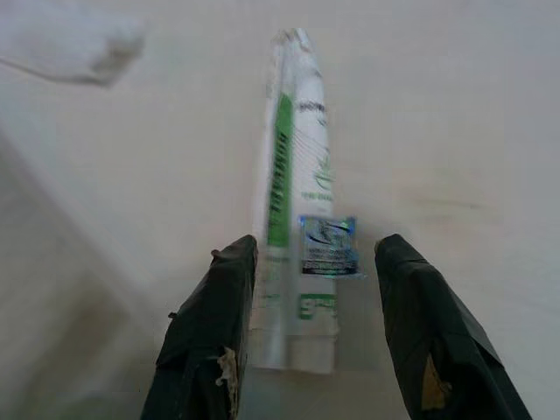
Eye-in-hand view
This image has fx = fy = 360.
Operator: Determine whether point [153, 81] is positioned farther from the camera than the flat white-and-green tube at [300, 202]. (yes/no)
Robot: Yes
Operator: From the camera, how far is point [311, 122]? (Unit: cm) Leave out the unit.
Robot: 13.2
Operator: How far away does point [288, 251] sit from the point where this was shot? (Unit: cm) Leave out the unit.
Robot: 11.5
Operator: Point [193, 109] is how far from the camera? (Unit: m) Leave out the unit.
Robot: 0.162
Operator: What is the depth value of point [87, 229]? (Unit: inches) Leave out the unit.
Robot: 5.9
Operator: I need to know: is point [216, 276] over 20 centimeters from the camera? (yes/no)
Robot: No
